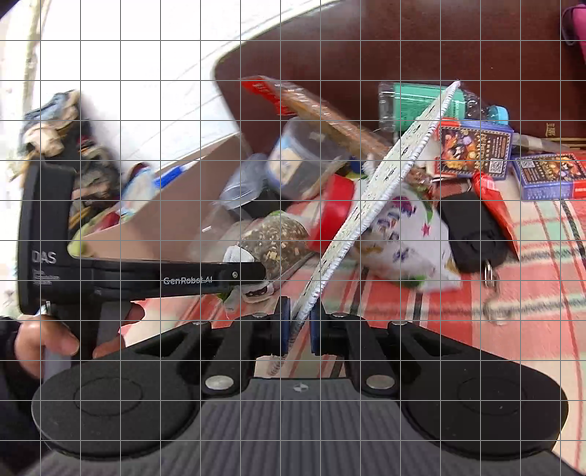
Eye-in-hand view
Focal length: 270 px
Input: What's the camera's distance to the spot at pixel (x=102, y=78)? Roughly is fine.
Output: 462mm
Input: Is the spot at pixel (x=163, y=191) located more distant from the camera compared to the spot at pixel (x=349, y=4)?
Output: Yes
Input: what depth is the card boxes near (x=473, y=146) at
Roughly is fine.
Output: 227mm
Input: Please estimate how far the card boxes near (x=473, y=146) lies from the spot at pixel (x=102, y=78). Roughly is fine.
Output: 773mm
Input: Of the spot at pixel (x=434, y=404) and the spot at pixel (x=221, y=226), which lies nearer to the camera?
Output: The spot at pixel (x=434, y=404)
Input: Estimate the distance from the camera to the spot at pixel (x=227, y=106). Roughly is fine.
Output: 408mm
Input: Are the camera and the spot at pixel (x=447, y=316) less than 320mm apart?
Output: Yes
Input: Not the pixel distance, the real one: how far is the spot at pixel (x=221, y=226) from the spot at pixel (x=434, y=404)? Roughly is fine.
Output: 323mm
